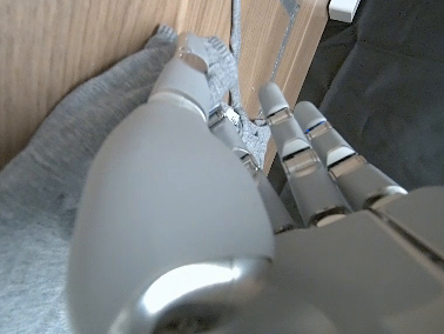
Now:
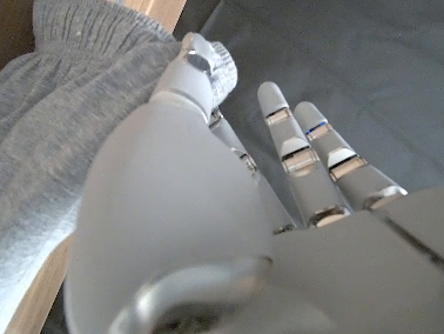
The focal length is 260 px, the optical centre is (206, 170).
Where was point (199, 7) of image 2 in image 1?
[329, 58]
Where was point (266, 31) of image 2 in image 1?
[419, 63]
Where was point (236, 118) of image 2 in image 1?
[389, 164]
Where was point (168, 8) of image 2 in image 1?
[301, 70]
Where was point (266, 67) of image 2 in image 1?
[425, 103]
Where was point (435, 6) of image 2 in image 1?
out of view
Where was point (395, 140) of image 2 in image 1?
out of view
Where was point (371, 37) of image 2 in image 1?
out of view
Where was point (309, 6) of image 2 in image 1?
out of view
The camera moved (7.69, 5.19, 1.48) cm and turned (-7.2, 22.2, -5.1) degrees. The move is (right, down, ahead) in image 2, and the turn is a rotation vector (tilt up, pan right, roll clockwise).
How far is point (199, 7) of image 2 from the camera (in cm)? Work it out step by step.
Same point in image 1: (329, 58)
Lens distortion: small, but non-square pixels can throw off triangulation
Estimated depth ≈ 57.5 cm
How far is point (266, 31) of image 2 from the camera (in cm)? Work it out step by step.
Same point in image 1: (419, 63)
Lens distortion: small, but non-square pixels can throw off triangulation
Estimated depth ≈ 55.8 cm
